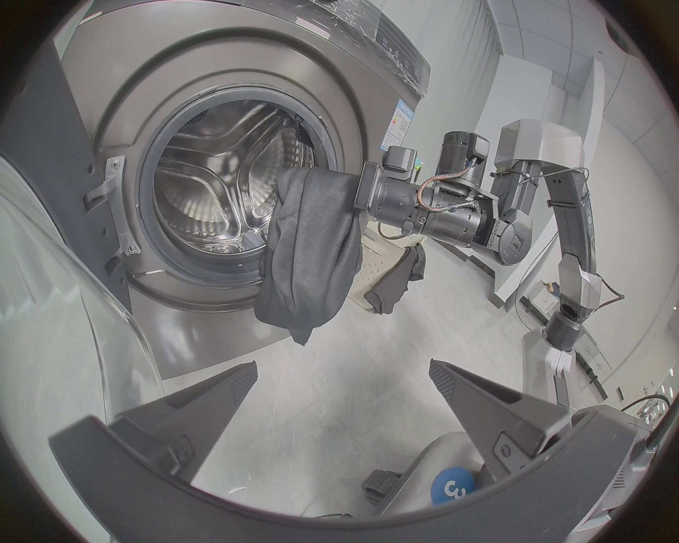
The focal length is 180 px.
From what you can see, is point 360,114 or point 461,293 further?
point 461,293

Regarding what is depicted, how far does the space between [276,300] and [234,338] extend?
0.835 ft

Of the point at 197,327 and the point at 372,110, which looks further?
the point at 197,327

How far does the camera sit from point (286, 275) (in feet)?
0.810

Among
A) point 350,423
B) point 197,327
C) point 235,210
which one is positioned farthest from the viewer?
point 235,210

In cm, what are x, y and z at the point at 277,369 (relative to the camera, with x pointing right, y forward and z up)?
(-19.1, 50.9, -30.7)

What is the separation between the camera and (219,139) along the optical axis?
349mm

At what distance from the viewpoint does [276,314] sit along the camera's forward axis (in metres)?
0.290

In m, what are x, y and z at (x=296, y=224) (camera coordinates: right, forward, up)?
(-0.055, 0.227, 0.059)

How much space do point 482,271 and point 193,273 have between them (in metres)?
2.988

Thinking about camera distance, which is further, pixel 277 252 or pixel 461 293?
pixel 461 293

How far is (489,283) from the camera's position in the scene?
192.8 cm

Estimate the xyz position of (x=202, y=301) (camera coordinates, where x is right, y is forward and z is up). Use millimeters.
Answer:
(-257, 295, -57)

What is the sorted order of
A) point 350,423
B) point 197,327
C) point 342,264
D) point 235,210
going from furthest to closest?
1. point 235,210
2. point 350,423
3. point 197,327
4. point 342,264

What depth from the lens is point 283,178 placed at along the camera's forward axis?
22.4cm

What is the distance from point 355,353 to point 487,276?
8.241 feet

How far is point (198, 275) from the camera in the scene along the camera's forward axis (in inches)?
10.42

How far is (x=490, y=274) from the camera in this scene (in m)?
2.166

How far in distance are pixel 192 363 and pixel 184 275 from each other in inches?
11.30

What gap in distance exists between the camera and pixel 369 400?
51.8 cm

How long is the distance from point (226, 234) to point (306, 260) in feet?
1.542

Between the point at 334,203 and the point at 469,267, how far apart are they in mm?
2524

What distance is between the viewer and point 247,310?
1.263 feet
